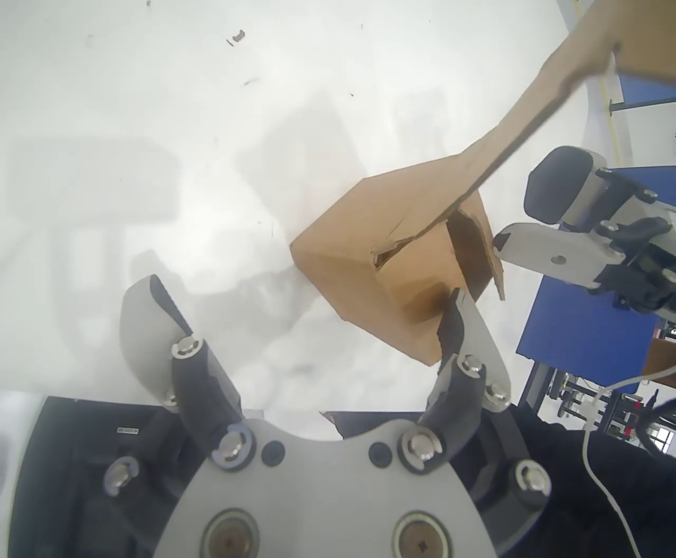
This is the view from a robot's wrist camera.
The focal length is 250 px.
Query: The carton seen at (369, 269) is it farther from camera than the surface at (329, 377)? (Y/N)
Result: N
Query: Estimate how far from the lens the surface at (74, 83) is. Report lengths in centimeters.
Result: 9.8 centimeters
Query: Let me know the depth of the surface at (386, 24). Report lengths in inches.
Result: 6.9 inches
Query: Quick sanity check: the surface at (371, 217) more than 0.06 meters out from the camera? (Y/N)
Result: Y
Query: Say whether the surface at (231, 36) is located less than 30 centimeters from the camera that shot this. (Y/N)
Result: Y
